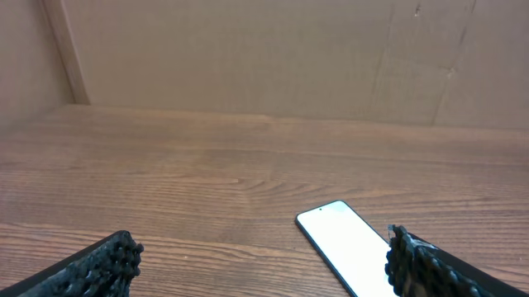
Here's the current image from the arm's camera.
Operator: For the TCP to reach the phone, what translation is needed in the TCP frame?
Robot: 97 millimeters to the right / 159 millimeters down / 149 millimeters forward
